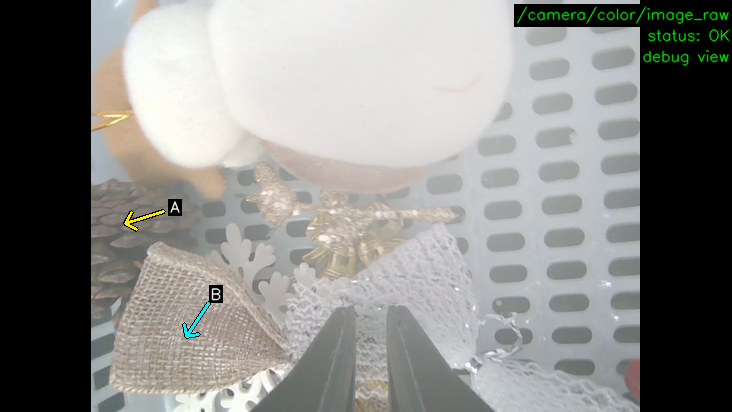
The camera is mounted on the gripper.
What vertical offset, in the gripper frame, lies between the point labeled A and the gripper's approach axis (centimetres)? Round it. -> 3 up
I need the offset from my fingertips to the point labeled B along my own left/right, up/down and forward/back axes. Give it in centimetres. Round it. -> 5 left; 0 down; 0 back
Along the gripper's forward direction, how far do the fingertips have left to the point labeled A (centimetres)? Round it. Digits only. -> 1
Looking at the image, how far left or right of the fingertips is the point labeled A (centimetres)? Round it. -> 7 left
